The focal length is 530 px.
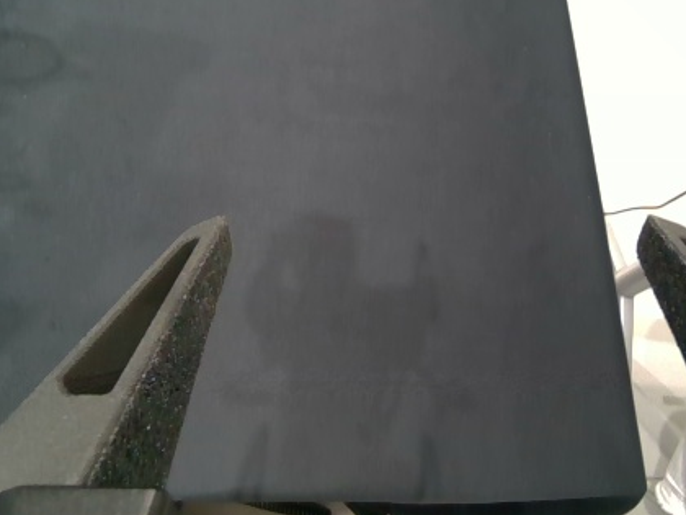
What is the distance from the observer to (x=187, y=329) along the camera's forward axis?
0.101 metres

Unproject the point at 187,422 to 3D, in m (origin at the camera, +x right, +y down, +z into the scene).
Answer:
(-0.096, 0.102, 0.337)

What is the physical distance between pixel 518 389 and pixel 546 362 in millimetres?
31

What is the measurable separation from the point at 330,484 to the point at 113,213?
235 millimetres

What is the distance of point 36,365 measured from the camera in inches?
13.38

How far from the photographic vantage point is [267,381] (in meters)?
0.351

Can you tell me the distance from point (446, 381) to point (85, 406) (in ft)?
1.024

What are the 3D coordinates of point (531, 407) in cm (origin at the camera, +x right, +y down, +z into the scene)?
(13.3, 10.6, 36.2)

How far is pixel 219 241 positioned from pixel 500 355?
300mm

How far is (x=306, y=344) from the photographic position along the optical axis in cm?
36.3

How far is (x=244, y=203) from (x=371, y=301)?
118 millimetres

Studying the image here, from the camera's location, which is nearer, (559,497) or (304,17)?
(559,497)

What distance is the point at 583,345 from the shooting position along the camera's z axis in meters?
0.383

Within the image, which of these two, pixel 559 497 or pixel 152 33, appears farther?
pixel 152 33

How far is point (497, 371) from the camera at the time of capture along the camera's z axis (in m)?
0.370

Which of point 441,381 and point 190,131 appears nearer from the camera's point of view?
point 441,381

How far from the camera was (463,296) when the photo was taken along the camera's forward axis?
0.388 metres

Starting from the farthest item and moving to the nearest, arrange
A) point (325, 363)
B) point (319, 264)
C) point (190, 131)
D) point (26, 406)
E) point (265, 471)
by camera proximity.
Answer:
1. point (190, 131)
2. point (319, 264)
3. point (325, 363)
4. point (265, 471)
5. point (26, 406)

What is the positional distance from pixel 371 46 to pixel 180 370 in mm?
423

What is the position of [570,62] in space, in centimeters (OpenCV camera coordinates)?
(21.6, -18.5, 48.5)

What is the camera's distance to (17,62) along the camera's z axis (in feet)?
1.370

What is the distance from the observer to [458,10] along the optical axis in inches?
19.38

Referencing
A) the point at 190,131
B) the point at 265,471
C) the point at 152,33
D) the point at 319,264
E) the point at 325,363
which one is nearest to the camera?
the point at 265,471
